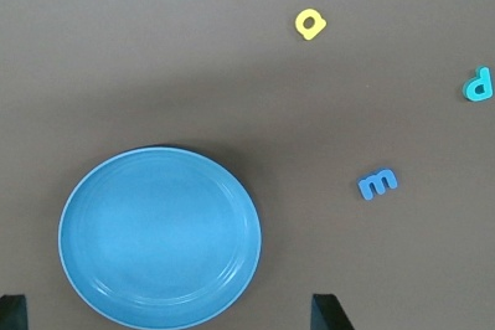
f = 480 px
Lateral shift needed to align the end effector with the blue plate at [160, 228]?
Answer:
Left: 31 mm
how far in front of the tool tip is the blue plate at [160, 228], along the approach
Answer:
318 mm
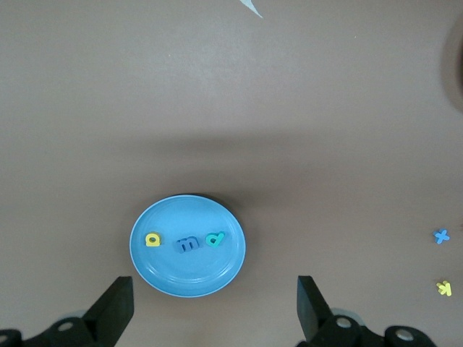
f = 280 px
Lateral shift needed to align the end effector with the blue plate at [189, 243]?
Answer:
Left: 69 mm
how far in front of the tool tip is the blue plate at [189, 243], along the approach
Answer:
324 mm
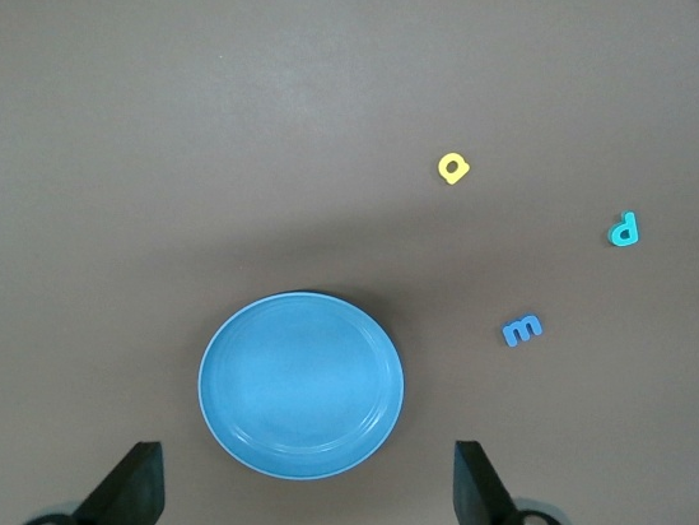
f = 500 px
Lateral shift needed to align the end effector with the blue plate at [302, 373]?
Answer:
Left: 29 mm
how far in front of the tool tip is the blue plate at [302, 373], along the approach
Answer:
324 mm
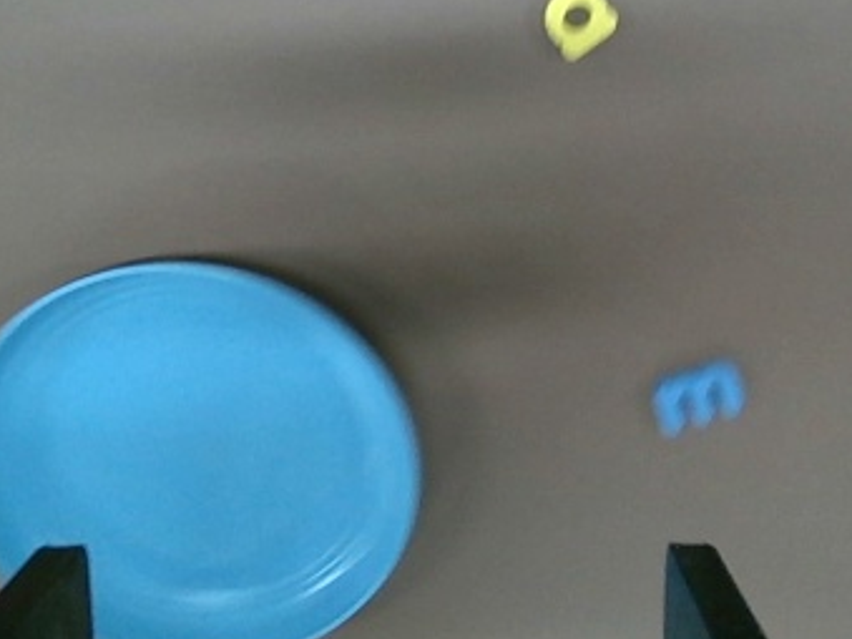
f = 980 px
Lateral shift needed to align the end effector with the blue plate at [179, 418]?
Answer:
Left: 107 mm
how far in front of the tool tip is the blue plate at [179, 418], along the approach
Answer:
263 mm
